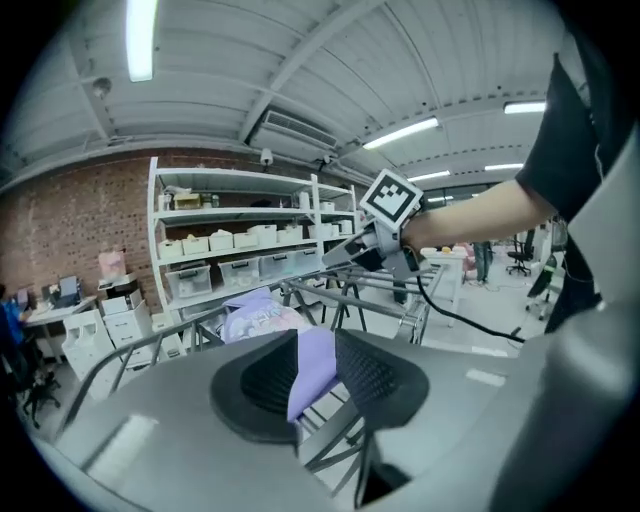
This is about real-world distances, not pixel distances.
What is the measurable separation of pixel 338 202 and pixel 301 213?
63.91 inches

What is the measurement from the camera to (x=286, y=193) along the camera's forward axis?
7.965ft

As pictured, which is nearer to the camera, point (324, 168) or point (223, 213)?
point (223, 213)

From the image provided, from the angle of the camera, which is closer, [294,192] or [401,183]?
[401,183]

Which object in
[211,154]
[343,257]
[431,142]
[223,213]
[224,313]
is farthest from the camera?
[431,142]

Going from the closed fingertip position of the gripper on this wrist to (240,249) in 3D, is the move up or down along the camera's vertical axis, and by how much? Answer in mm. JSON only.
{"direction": "up", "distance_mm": 115}

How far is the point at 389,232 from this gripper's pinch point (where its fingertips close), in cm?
15.9

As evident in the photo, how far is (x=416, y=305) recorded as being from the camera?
260 mm

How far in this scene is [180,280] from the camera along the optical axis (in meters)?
1.073

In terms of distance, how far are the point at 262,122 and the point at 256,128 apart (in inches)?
9.47

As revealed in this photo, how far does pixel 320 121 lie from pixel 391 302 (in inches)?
117.22

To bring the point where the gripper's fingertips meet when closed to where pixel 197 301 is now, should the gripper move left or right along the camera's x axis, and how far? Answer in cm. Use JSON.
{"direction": "left", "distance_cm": 117.5}

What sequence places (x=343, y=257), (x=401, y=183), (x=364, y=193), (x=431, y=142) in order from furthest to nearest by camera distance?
(x=364, y=193) → (x=431, y=142) → (x=343, y=257) → (x=401, y=183)

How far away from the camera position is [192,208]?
1137 millimetres

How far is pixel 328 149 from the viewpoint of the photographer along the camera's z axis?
237.7 cm

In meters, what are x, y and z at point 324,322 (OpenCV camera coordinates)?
(0.068, 0.823, 1.752)

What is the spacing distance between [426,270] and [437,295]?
244.7 centimetres

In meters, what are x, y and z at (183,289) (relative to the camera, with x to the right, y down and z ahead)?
(-1.278, 0.323, 1.121)

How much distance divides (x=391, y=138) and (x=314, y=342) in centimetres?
274.6

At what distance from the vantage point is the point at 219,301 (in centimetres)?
145.6

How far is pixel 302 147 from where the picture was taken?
2166 millimetres

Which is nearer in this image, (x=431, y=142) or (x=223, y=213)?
(x=223, y=213)

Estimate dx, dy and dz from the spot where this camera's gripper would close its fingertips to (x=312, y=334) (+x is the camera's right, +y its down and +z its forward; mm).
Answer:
(-20, 91, 145)

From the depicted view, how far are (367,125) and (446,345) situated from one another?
3186 mm

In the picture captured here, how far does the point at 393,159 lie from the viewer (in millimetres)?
3216

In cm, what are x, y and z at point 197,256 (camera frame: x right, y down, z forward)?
(-114.0, 1.0, 119.2)

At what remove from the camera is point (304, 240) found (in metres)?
2.051
